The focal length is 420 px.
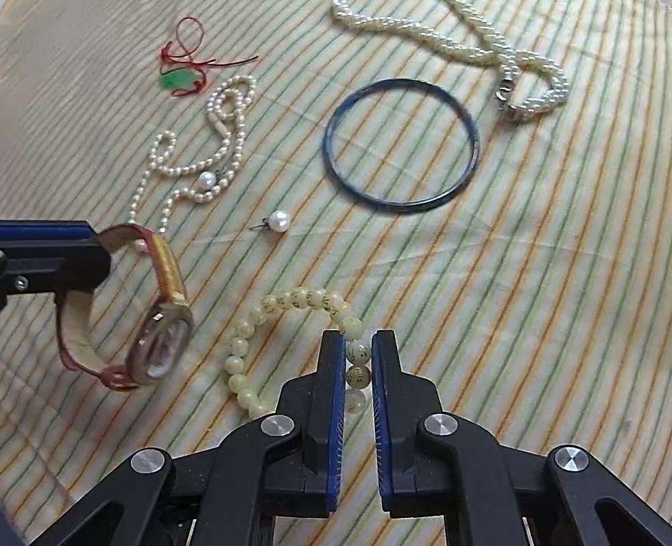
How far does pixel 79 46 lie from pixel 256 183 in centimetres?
21.6

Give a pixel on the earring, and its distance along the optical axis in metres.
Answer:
(278, 221), 0.167 metres

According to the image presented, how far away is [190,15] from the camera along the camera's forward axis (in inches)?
9.12

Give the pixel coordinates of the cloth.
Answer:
[572,293]

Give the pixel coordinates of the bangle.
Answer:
(401, 146)

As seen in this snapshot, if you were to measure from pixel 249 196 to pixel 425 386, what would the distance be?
0.385ft

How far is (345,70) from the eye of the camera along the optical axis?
7.70 inches

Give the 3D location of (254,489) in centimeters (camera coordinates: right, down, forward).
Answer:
(-1.4, 3.7, 6.5)

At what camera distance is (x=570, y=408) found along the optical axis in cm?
13.4

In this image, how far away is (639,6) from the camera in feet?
0.633

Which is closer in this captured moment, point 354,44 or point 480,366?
point 480,366

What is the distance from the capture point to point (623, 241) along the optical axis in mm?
149

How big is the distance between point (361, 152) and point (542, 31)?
138 millimetres

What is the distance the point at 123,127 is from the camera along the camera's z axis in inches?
8.14

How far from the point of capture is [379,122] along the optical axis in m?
0.183

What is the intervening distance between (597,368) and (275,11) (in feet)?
0.836

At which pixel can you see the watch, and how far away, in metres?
[158, 334], 0.128 metres

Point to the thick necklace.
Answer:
(456,26)

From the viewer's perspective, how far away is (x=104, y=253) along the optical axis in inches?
5.48

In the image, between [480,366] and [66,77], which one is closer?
[480,366]

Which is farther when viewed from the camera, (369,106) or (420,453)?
(369,106)

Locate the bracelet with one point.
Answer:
(289, 301)

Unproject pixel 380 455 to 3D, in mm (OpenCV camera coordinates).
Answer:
(8, 36, 78)
